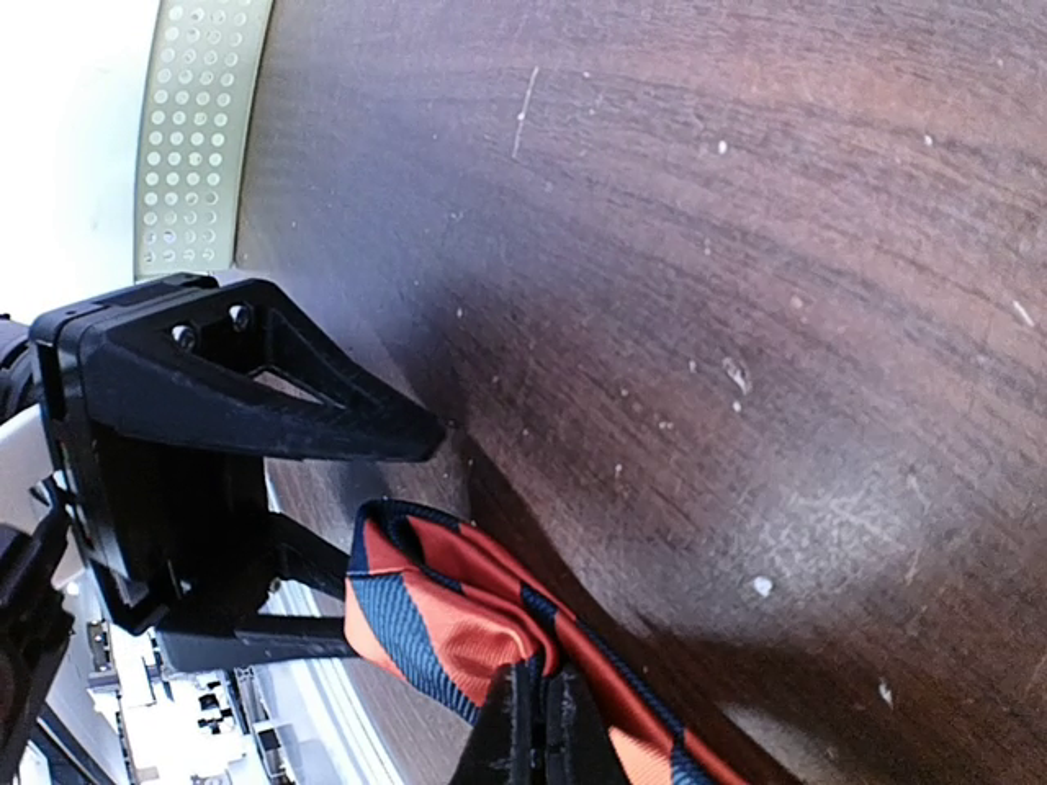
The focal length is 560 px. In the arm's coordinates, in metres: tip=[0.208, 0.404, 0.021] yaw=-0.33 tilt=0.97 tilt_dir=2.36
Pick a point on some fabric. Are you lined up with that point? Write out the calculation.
Fabric: at (445, 609)
Going straight down, the gripper lands at: (574, 671)
Error right in the picture ~ -0.012 m
Error up in the picture ~ 0.015 m
Picture right, in the arm's axes = (cos(yaw), sin(yaw)) = (cos(-0.33), sin(-0.33)) = (0.946, -0.324)
Picture up, in the arm's axes = (-sin(yaw), cos(yaw)) = (0.324, 0.946)
Move = error right * picture right + error up * picture up = -0.012 * (0.946, -0.324) + 0.015 * (0.324, 0.946) = (-0.006, 0.018) m
New position = tip + move = (0.208, 0.404) + (-0.006, 0.018) = (0.202, 0.422) m
Length of the move = sqrt((-0.006)**2 + 0.018**2) = 0.019 m
Lined up (within 0.02 m)? 0.019 < 0.02, so yes
